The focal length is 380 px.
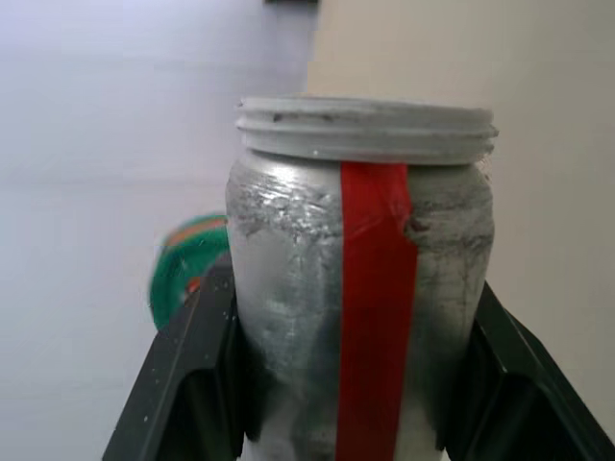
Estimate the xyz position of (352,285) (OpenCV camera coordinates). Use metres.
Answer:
(0.007, 0.008, 0.055)

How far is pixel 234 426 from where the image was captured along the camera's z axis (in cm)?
6.5

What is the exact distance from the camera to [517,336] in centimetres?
6.3

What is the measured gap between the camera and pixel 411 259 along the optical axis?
5.5cm

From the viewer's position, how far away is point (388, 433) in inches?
2.43

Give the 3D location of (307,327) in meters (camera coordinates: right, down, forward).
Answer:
(0.000, 0.014, 0.057)

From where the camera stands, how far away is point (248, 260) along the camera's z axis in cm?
6.1

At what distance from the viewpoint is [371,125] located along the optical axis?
54 mm

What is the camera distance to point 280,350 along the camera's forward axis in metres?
0.060

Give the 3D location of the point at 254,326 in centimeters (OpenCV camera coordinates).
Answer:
(-0.9, 1.6, 6.3)

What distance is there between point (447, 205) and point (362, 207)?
0.044 feet

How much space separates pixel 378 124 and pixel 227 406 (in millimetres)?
50

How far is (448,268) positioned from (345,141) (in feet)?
0.080

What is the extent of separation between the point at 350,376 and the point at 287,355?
0.033 ft

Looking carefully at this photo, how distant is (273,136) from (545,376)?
0.056 metres

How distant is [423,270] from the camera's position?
0.181 ft

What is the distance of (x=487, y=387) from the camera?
6.0cm
